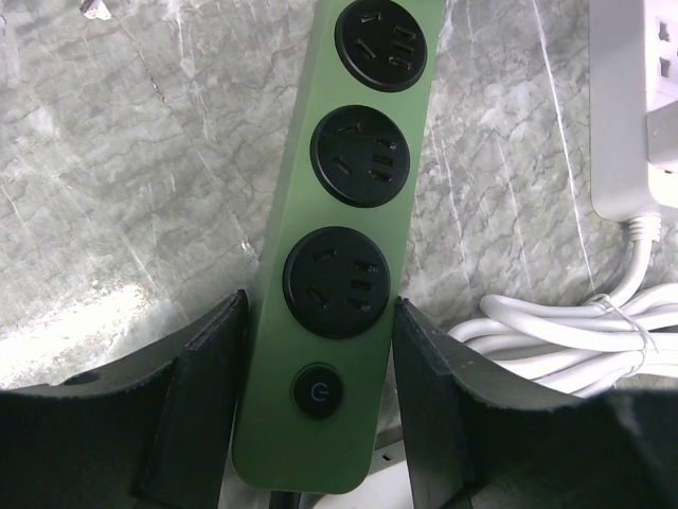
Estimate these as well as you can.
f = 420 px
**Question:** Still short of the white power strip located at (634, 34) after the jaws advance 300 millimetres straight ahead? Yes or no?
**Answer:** No.

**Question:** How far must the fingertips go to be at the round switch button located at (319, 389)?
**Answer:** 33 millimetres.

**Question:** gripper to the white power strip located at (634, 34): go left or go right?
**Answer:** Right.

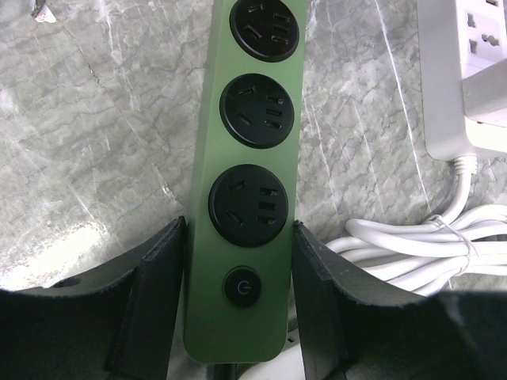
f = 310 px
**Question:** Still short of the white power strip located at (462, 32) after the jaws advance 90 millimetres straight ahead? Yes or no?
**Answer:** Yes.

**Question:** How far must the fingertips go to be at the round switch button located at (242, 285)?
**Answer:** 33 millimetres.

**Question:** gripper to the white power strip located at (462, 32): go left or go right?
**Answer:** Right.

